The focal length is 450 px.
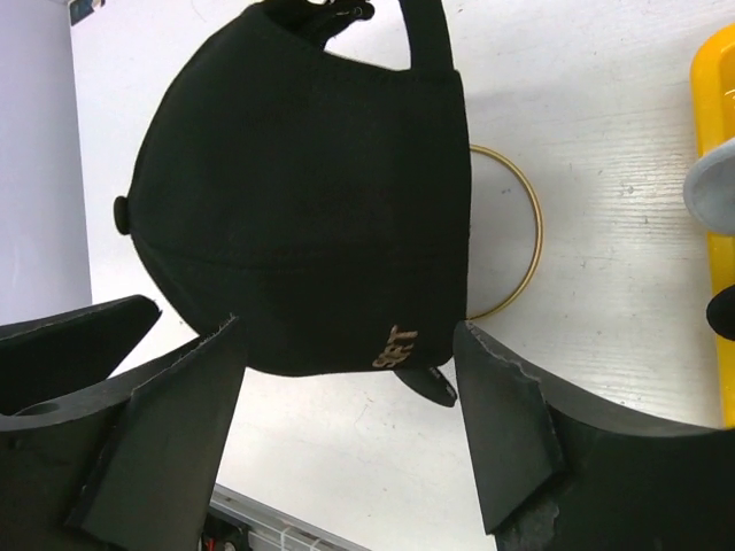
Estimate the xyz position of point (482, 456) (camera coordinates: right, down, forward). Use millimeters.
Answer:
(29, 44, 113)

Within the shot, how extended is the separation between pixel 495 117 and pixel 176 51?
43.2 centimetres

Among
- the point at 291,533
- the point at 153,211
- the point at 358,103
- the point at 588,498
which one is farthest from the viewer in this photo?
the point at 291,533

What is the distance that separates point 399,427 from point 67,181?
69.7cm

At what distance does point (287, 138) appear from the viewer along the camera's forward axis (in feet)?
0.544

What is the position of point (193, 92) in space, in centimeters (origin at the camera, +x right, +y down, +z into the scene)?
(-6.6, -7.2, 16.8)

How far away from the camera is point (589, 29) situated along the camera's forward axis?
0.300 metres

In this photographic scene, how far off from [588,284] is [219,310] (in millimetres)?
251

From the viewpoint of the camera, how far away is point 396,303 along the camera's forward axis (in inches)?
7.53

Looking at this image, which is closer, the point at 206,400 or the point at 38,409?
the point at 38,409

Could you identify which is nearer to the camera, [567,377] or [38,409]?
[38,409]

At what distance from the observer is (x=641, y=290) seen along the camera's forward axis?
0.296m

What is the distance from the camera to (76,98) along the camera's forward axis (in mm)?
750

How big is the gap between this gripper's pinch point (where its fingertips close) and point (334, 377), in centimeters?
31.5

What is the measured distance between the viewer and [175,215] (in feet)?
0.588

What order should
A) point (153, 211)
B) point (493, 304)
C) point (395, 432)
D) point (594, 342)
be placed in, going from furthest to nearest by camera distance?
point (395, 432), point (493, 304), point (594, 342), point (153, 211)

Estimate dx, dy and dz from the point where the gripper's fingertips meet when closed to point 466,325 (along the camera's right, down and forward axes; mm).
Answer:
(37, -3, -10)

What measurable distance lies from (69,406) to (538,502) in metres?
0.083

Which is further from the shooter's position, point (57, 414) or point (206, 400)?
point (206, 400)

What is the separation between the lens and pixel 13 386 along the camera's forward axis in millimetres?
165

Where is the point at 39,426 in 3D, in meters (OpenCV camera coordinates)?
(-0.046, 0.020, 0.062)

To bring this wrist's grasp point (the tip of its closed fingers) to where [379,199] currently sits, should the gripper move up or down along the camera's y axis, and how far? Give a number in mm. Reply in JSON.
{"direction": "up", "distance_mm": 48}

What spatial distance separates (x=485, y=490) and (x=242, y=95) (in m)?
0.151

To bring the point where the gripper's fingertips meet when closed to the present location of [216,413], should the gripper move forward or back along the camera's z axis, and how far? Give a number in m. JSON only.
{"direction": "back", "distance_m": 0.029}

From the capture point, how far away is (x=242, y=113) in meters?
0.165

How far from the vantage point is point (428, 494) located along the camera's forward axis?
0.402 m

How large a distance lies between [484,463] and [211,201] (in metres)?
0.133
